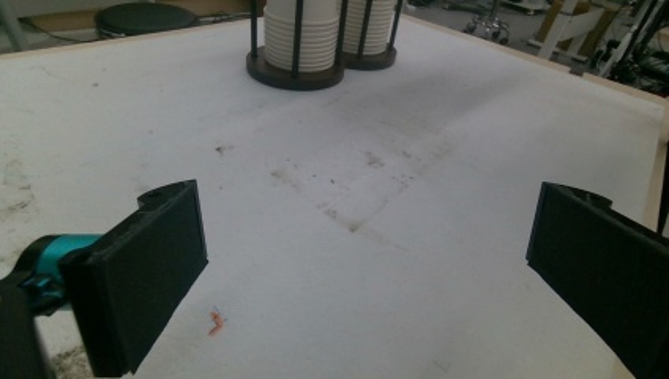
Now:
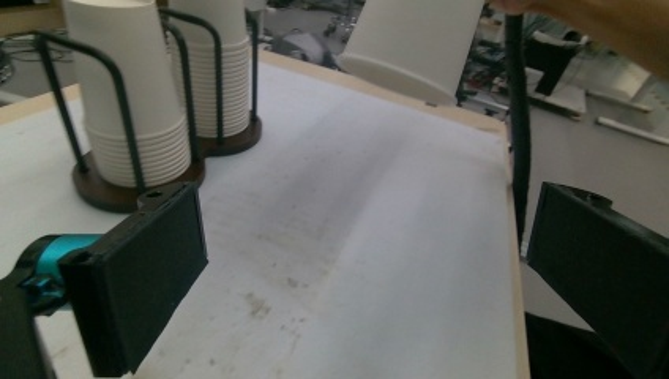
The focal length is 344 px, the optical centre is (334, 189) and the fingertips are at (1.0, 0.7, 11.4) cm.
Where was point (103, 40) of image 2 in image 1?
out of view
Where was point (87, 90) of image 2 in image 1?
out of view
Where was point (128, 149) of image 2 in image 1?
[293, 33]
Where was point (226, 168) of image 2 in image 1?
[360, 77]
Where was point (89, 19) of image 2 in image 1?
out of view
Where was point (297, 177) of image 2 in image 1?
[422, 93]
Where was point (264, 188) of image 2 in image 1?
[391, 95]
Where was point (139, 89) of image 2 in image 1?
out of view
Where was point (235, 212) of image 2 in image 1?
[365, 104]
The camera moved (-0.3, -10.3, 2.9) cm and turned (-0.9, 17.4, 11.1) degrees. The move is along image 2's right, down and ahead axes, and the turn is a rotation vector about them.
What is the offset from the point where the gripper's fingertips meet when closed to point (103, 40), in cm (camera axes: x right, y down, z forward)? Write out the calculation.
Match in image 1: out of view, so can't triangulate
Estimated depth ≈ 22.0 cm
Right of the camera ≈ -15.0 cm
Down from the camera ≈ -9.7 cm
From the fingertips = (right, down, depth) - fingertips = (-15.0, -9.7, 22.0) - (1.0, 0.7, 11.4) = (-16.0, -10.4, 10.6) cm
Between the fingers? no
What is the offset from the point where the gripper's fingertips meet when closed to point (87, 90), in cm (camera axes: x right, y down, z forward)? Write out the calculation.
Match in image 1: out of view, so can't triangulate
Estimated depth ≈ 24.1 cm
Right of the camera ≈ -17.6 cm
Down from the camera ≈ -7.0 cm
From the fingertips = (right, down, depth) - fingertips = (-17.6, -7.0, 24.1) - (1.0, 0.7, 11.4) = (-18.6, -7.7, 12.7) cm
Between the fingers? no
